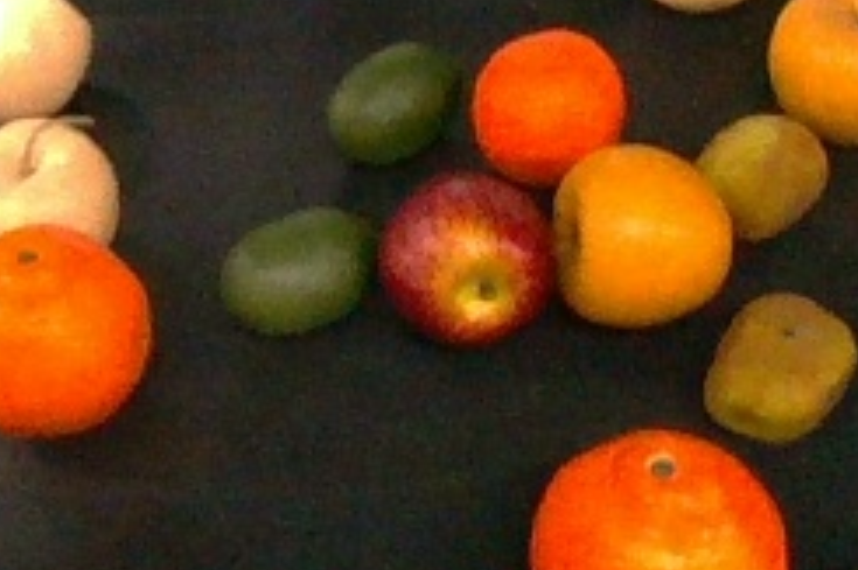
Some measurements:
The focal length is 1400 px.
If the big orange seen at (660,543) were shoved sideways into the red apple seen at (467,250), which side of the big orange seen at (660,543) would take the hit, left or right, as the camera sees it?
left
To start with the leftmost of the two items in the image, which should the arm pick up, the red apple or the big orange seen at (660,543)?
the red apple
